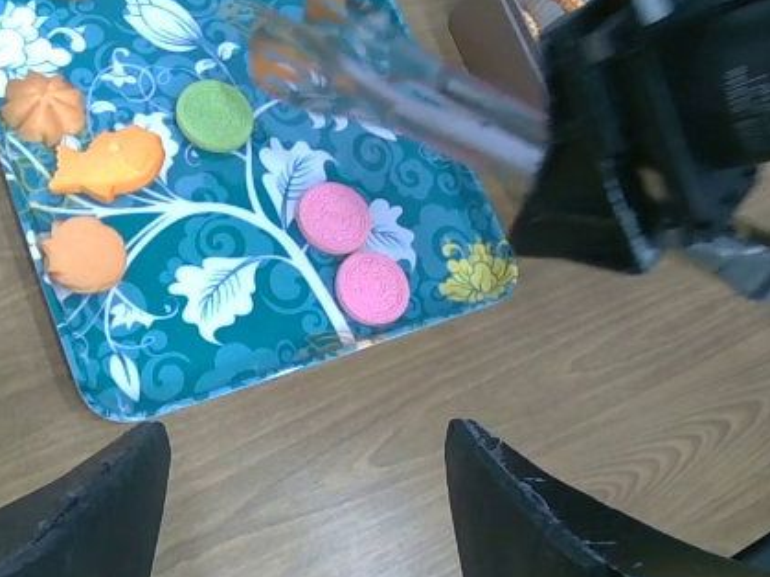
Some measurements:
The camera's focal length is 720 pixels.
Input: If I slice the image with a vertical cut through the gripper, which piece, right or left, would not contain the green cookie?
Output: Right.
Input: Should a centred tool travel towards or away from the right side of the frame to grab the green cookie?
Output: Away from.
